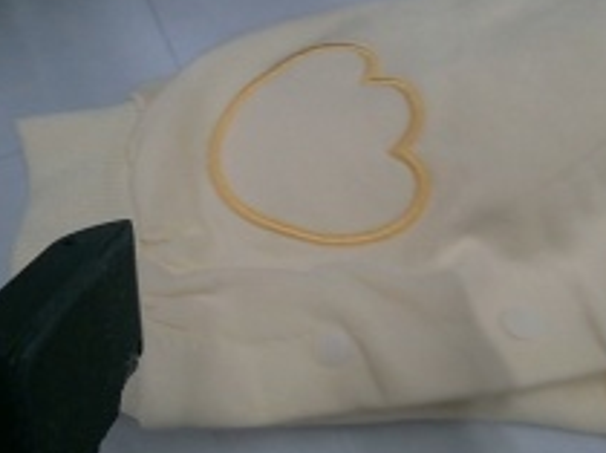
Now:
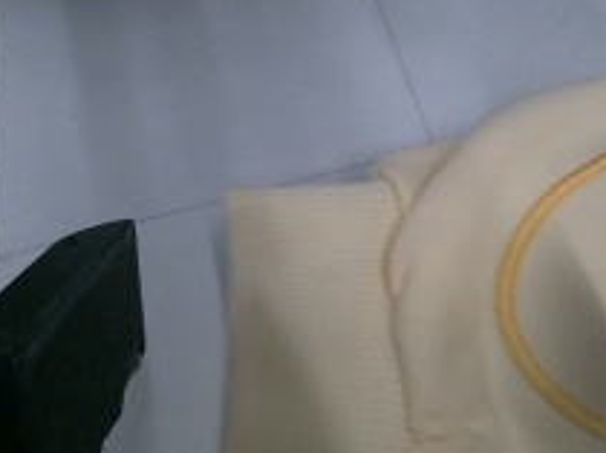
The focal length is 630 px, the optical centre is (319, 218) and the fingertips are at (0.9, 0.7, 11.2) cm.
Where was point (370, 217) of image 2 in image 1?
[120, 122]
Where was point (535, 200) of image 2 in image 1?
[234, 96]
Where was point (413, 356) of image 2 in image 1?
[141, 194]
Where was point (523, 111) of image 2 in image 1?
[226, 41]
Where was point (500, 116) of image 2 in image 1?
[213, 50]
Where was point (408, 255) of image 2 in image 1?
[140, 136]
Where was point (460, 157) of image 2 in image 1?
[179, 76]
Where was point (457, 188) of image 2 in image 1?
[174, 94]
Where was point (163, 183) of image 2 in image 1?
out of view
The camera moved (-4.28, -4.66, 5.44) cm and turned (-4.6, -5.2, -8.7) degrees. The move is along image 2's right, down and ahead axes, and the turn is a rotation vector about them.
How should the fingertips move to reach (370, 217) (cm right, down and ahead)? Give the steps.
Same point in image 1: (120, 122)
Lens distortion: small
Corrected for the turn = (120, 122) rotated by (4.6, 5.2, 8.7) degrees = (199, 48)
Shift in x = 199 − 370 = -171 px
Pixels from centre = 199 − 319 = -120 px
Depth = (focal length × move right − pixels from centre × move ahead) / shift = (630 × (-4.28) − (-120) × 5.44) / (-171) = (-2696.4 − (-652.8)) / (-171) = -2043.6 / (-171) = 12.0 cm
Right of the camera = (x − centre x) × depth / focal length = (370 − 319) × 12.0 / 630 = 1.0 cm
Down from the camera = (y − centre y) × depth / focal length = (217 − 218) × 12.0 / 630 = 0.0 cm
Offset = (right, down, depth) − fingertips = (1.0, 0.0, 12.0) − (0.9, 0.7, 11.2) = (0.1, -0.7, 0.8) cm
Between the fingers? maybe
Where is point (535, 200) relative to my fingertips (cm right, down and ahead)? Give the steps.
Same point in image 1: (234, 96)
Lens distortion: small
Corrected for the turn = (234, 96) rotated by (4.6, 5.2, 8.7) degrees = (314, 36)
Shift in x = 314 − 535 = -221 px
Pixels from centre = 314 − 319 = -5 px
Depth = (focal length × move right − pixels from centre × move ahead) / shift = (630 × (-4.28) − (-5) × 5.44) / (-221) = (-2696.4 − (-27.2)) / (-221) = -2669.2 / (-221) = 12.1 cm
Right of the camera = (x − centre x) × depth / focal length = (535 − 319) × 12.1 / 630 = 4.1 cm
Down from the camera = (y − centre y) × depth / focal length = (200 − 218) × 12.1 / 630 = -0.3 cm
Offset = (right, down, depth) − fingertips = (4.1, -0.3, 12.1) − (0.9, 0.7, 11.2) = (3.2, -1.0, 0.9) cm
Between the fingers? maybe
